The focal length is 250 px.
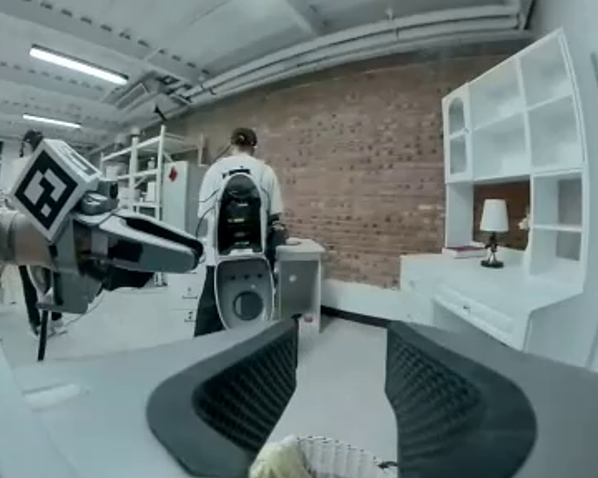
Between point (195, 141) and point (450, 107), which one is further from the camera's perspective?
point (195, 141)

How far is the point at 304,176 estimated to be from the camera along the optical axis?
8.023 feet

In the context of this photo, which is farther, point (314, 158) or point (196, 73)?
point (196, 73)

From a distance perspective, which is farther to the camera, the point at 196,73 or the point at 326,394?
the point at 196,73

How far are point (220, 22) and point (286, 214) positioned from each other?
2105 mm

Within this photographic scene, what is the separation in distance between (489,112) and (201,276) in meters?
2.233

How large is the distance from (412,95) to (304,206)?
1.445m

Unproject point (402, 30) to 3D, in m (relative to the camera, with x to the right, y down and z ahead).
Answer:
(0.771, -1.614, 1.440)

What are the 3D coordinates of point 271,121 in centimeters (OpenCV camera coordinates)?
(-33.4, -128.7, 262.7)

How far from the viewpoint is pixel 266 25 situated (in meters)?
1.982

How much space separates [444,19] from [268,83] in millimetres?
2033

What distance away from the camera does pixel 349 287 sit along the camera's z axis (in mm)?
2282

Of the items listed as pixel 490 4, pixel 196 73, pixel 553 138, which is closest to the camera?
pixel 553 138

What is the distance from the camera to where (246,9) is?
1.753 metres

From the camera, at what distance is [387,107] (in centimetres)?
189.1

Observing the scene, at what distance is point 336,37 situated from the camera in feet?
5.470

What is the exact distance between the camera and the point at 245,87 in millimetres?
2630

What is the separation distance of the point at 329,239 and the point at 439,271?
1262 millimetres

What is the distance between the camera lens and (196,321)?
1.702m

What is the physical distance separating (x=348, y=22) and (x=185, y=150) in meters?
2.680

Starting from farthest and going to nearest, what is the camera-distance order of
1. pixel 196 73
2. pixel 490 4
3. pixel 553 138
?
pixel 196 73
pixel 490 4
pixel 553 138

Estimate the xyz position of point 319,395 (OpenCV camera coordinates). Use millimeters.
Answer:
(93, 887, 1348)

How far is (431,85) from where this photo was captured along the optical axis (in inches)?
64.95
